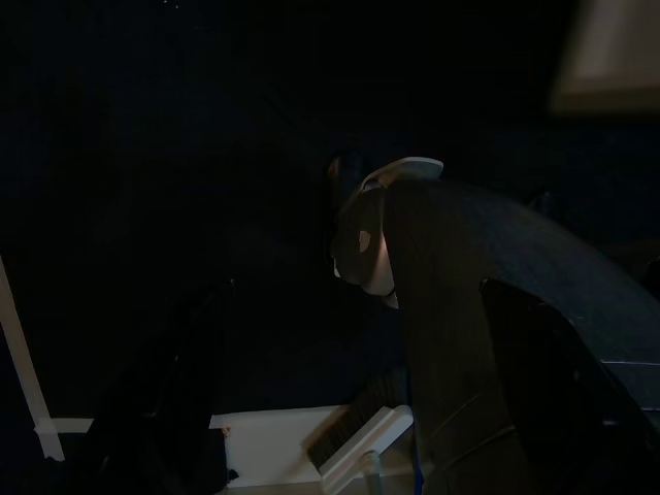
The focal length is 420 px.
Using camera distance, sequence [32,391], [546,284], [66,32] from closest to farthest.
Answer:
[546,284] → [66,32] → [32,391]

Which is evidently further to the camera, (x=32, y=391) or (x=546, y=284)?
(x=32, y=391)

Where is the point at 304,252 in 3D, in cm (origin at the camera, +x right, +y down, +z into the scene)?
(-4.5, 0.9, 65.3)

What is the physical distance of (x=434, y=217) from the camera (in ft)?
0.636

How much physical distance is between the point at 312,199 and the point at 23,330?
1.604 ft

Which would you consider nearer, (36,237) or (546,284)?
(546,284)

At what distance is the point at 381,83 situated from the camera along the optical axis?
0.563m

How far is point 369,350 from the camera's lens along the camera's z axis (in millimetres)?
721

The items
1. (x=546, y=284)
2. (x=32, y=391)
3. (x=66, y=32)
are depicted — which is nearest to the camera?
(x=546, y=284)

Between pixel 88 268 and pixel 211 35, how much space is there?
0.378 m

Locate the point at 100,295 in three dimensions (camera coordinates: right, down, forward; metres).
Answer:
(-0.355, 0.075, 0.638)

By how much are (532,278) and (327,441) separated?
0.753 meters

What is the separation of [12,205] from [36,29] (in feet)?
0.770

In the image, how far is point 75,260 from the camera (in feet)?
2.019

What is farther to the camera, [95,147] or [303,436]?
[303,436]

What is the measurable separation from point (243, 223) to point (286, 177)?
9.4cm

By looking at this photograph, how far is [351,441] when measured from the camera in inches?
31.57

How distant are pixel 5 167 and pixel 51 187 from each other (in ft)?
0.189

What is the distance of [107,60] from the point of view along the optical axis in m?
0.521

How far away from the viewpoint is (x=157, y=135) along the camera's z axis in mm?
560

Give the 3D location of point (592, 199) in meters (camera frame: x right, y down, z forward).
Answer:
(0.405, -0.074, 0.654)

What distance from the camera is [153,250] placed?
62.4 centimetres

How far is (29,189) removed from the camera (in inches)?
22.54
